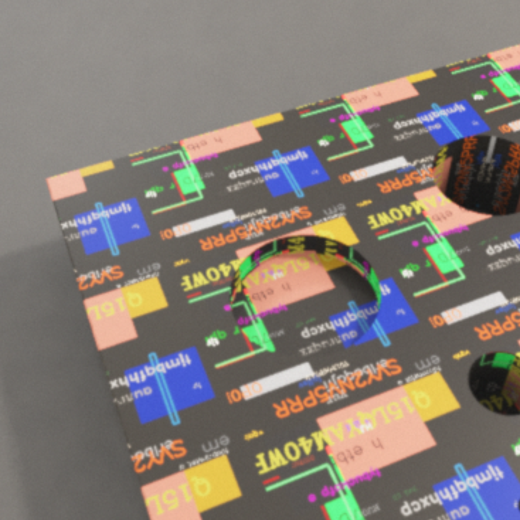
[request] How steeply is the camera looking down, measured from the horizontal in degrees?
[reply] 51°
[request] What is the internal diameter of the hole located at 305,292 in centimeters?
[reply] 4.7 cm
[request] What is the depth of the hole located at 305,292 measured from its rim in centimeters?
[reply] 1.0 cm
